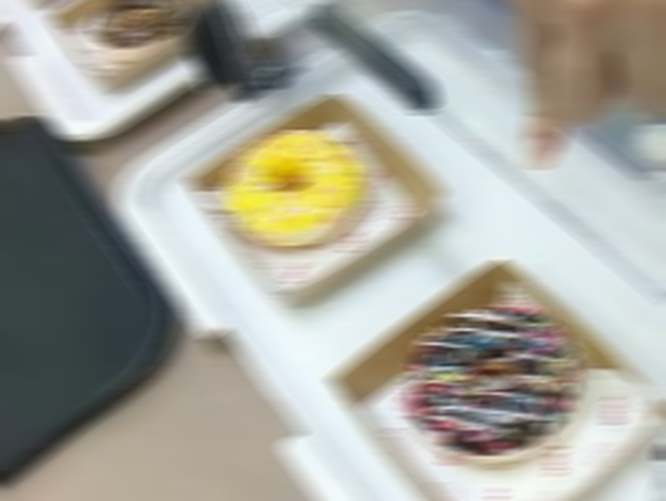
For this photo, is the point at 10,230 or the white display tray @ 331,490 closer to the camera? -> The white display tray @ 331,490
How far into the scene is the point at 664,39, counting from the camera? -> 265 millimeters
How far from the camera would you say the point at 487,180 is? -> 556 millimeters
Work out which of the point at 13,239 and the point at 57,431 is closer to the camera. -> The point at 57,431
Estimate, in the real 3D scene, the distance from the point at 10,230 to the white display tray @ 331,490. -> 381 millimeters
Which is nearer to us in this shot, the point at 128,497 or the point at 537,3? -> The point at 537,3
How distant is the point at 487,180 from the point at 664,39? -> 293 millimeters
